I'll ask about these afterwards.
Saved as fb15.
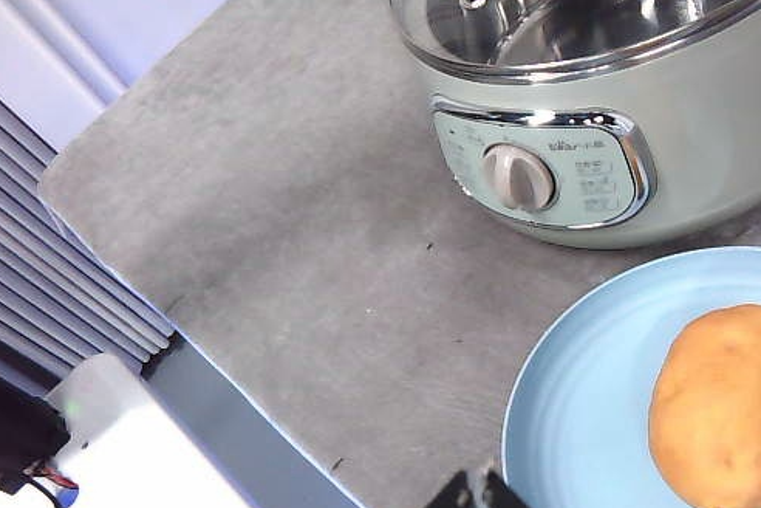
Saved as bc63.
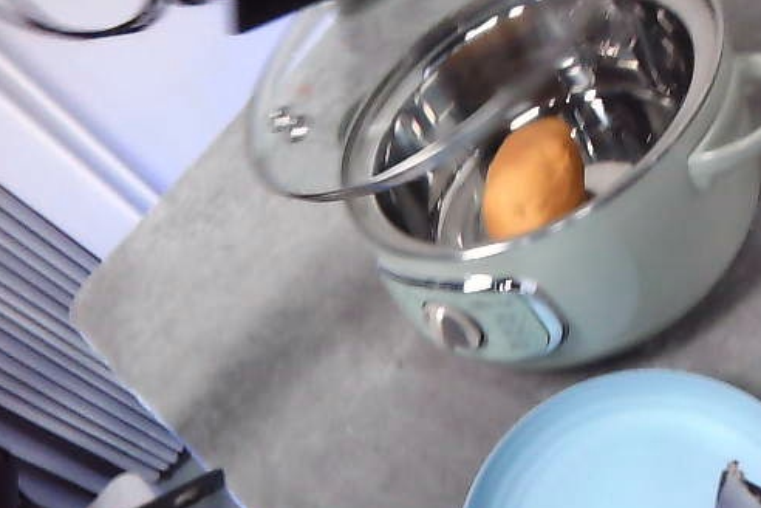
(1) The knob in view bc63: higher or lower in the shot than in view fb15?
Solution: Lower
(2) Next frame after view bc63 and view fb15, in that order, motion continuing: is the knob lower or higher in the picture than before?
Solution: Higher
